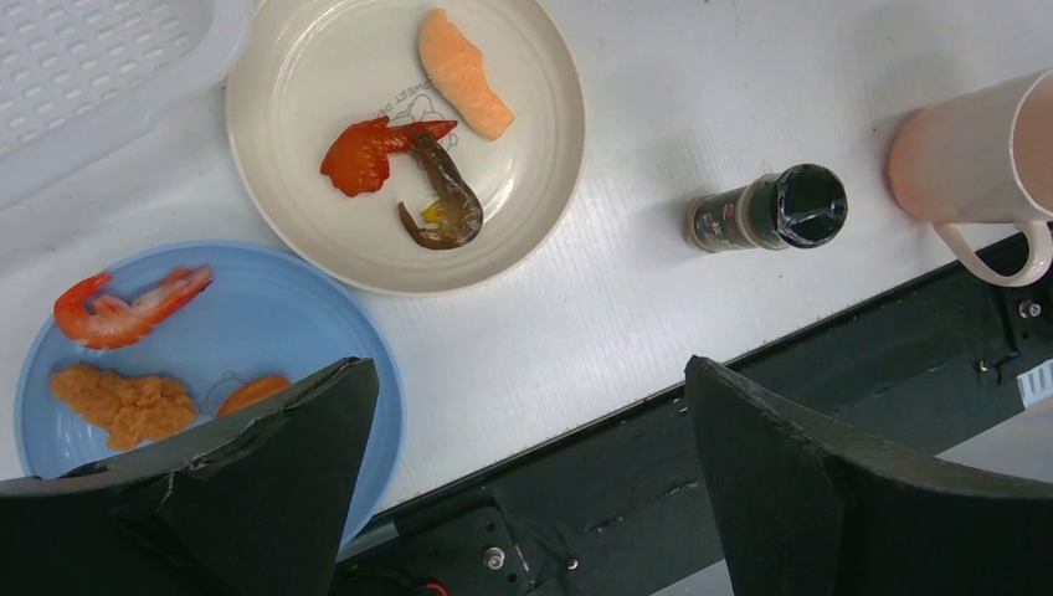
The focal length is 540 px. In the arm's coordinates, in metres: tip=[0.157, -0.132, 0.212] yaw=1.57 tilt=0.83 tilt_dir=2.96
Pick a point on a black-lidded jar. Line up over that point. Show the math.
Black-lidded jar: at (784, 211)
Going straight down, the gripper lands at: (473, 312)
Offset right in the image ≈ 0.139 m
Offset up in the image ≈ 0.055 m
Image right, in the arm's axes = (cos(yaw), sin(yaw)) = (cos(1.57), sin(1.57)) = (0.001, 1.000)
Image up, in the arm's axes = (-sin(yaw), cos(yaw)) = (-1.000, 0.001)
Move = offset right × image right + offset up × image up = 0.139 × (0.001, 1.000) + 0.055 × (-1.000, 0.001) = (-0.055, 0.139) m
New position = tip + move = (0.157, -0.132) + (-0.055, 0.139) = (0.102, 0.007) m
Length of the move = √((-0.055)² + 0.139²) = 0.149 m
Lined up to begin with (within 0.02 m)? 0.149 ≥ 0.02, so no
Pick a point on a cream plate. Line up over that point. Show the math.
Cream plate: at (327, 73)
Going straight down, the gripper lands at: (473, 312)
Offset right in the image ≈ -0.084 m
Offset up in the image ≈ 0.140 m
Image right, in the arm's axes = (cos(yaw), sin(yaw)) = (cos(1.57), sin(1.57)) = (0.001, 1.000)
Image up, in the arm's axes = (-sin(yaw), cos(yaw)) = (-1.000, 0.001)
Move = offset right × image right + offset up × image up = -0.084 × (0.001, 1.000) + 0.140 × (-1.000, 0.001) = (-0.140, -0.084) m
New position = tip + move = (0.157, -0.132) + (-0.140, -0.084) = (0.017, -0.216) m
Length of the move = √((-0.140)² + (-0.084)²) = 0.163 m
Lined up to begin with (within 0.02 m)? 0.163 ≥ 0.02, so no
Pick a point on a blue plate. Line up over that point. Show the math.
Blue plate: at (276, 322)
Going straight down, the gripper lands at: (473, 312)
Offset right in the image ≈ -0.117 m
Offset up in the image ≈ -0.003 m
Image right, in the arm's axes = (cos(yaw), sin(yaw)) = (cos(1.57), sin(1.57)) = (0.001, 1.000)
Image up, in the arm's axes = (-sin(yaw), cos(yaw)) = (-1.000, 0.001)
Move = offset right × image right + offset up × image up = -0.117 × (0.001, 1.000) + (-0.003) × (-1.000, 0.001) = (0.003, -0.117) m
New position = tip + move = (0.157, -0.132) + (0.003, -0.117) = (0.160, -0.249) m
Length of the move = √(0.003² + (-0.117)²) = 0.117 m
Lined up to begin with (within 0.02 m)? 0.117 ≥ 0.02, so no
